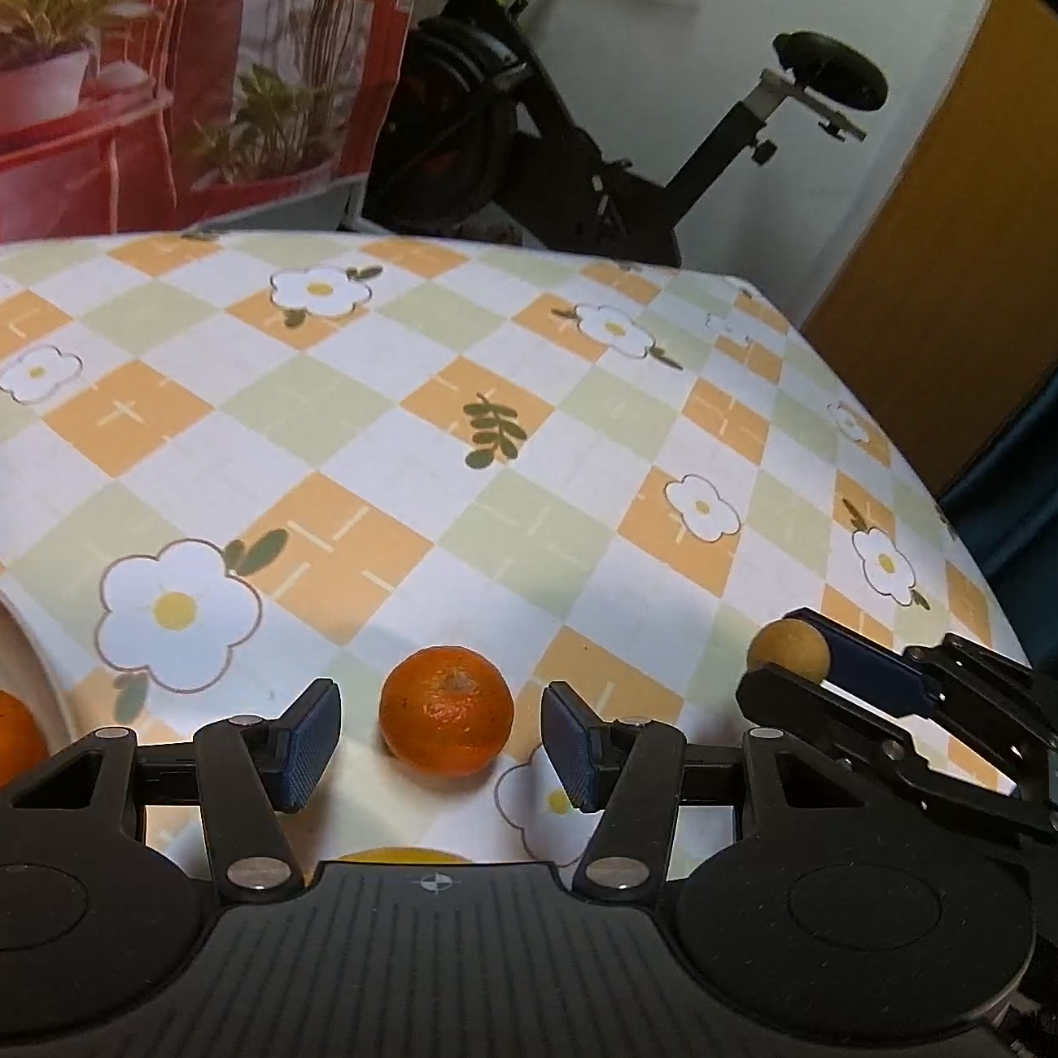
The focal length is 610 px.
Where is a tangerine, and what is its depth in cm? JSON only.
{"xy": [447, 709], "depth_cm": 15.7}
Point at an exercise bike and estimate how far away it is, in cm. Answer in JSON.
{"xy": [614, 180], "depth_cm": 84.4}
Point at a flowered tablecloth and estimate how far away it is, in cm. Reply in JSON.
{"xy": [369, 456], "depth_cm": 24.3}
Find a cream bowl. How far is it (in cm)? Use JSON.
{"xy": [7, 619], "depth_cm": 14.1}
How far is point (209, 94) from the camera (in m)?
0.663
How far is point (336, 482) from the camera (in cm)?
23.2
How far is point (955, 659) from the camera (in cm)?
14.9
